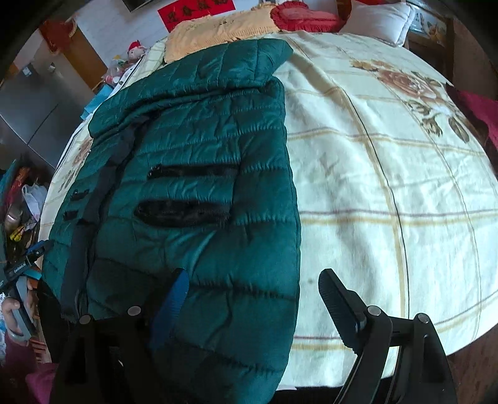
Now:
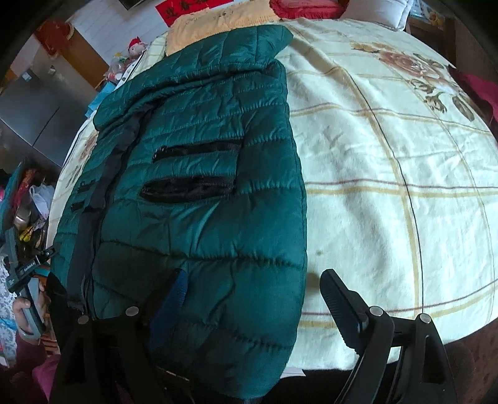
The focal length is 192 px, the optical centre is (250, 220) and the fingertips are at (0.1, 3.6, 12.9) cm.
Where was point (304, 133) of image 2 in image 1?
[300, 159]
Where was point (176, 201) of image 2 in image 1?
[171, 226]
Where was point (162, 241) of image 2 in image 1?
[157, 264]
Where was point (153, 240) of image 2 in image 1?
[149, 262]
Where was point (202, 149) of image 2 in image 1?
[198, 172]
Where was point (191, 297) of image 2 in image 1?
[188, 322]
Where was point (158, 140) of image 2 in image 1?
[153, 157]
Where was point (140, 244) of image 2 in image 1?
[135, 265]
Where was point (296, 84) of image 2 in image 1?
[294, 104]
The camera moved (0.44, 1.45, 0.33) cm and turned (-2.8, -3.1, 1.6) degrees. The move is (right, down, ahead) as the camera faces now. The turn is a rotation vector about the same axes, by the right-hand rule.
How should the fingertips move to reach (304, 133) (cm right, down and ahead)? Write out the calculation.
Same point in image 1: (300, 159)
Lens distortion: too large to triangulate
Depth by eye ≈ 16.3 cm
Right of the camera ≈ 5.1 cm
Down from the camera ≈ -8.2 cm
Offset = (right, down, depth) - fingertips = (5.1, -8.2, 16.3) - (0.1, 3.6, 12.9) = (5.0, -11.8, 3.4) cm
Between the fingers? no
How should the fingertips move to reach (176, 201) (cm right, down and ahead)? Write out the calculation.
Same point in image 1: (171, 226)
Lens distortion: small
With the camera's turn undone = (171, 226) rotated by (2.8, 3.1, -1.6) degrees = (183, 219)
Shift in y = 219 - 201 = 18 px
Pixels from centre = 219 - 220 = -1 px
Depth = (focal length * move down - pixels from centre * move ahead) / shift = (192 * 1.45 - (-1) * 0.33) / 18 = (278.4 - (-0.33)) / 18 = 278.73 / 18 = 15.5 cm
Right of the camera ≈ -6.4 cm
Down from the camera ≈ -1.6 cm
Offset = (right, down, depth) - fingertips = (-6.4, -1.6, 15.5) - (0.1, 3.6, 12.9) = (-6.5, -5.2, 2.6) cm
Between the fingers? no
